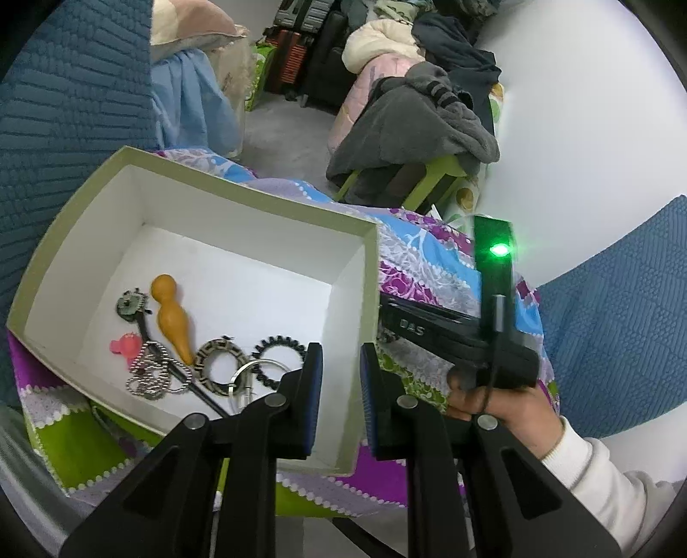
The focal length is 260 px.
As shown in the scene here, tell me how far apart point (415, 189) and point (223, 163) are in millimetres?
556

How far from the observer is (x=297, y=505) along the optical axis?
0.169m

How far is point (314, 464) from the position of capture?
0.125 meters

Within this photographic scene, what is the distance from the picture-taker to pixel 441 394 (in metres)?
0.281

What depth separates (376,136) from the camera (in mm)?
661

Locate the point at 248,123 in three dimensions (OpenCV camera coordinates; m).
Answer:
(-0.429, -0.742, 1.017)

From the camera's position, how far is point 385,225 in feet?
1.141

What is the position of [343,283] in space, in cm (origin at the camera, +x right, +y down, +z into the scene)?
(0.3, 0.0, 24.7)

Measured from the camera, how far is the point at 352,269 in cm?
23.1

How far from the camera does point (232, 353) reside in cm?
21.4

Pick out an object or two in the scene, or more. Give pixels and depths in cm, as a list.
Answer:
- box (241, 201): 19.0 cm

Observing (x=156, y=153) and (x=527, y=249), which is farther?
(x=527, y=249)

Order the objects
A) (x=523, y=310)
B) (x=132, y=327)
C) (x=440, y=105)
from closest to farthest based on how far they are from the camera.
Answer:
(x=132, y=327), (x=523, y=310), (x=440, y=105)

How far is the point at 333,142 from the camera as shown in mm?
1062

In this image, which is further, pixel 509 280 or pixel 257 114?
pixel 257 114

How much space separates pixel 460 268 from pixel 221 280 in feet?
1.083

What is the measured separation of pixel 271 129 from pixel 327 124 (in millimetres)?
350

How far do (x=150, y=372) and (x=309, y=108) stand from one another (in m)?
1.546
